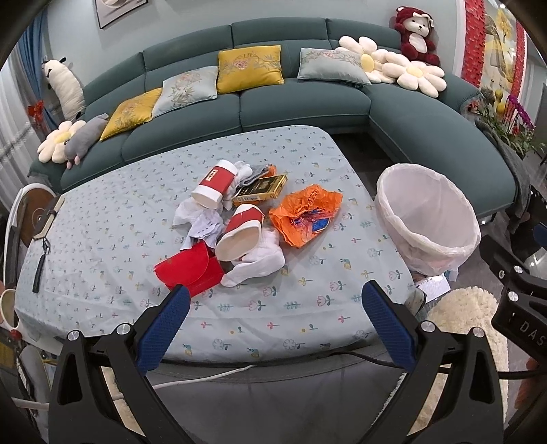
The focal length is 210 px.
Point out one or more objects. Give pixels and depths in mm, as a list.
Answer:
- gold-black box (259,190): 360 mm
- orange plastic bag (304,213): 364 mm
- floral blue cloth (291,307): 275 mm
- red folded packet (190,268): 280 mm
- teal sofa (291,102): 913 mm
- white liner (427,218): 456 mm

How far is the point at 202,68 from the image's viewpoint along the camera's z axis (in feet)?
3.489

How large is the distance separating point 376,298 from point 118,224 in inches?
21.54

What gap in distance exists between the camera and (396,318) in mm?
71

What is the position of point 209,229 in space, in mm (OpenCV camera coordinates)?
(-109, 12, 342)

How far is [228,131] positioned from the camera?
3.102 ft

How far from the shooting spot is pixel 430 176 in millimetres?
393

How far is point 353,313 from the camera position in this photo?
0.258m

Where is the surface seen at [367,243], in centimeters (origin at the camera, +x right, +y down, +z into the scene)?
(15.4, 3.6, 32.5)

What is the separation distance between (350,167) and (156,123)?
3.426ft

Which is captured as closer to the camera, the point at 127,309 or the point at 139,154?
the point at 127,309

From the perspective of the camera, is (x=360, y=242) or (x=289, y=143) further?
(x=289, y=143)

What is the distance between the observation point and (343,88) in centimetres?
94.0

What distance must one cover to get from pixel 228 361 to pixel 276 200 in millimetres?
295

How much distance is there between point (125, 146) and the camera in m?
0.908

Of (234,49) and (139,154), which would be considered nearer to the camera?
(139,154)

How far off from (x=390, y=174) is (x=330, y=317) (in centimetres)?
31.8

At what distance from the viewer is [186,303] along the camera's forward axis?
10.3 cm
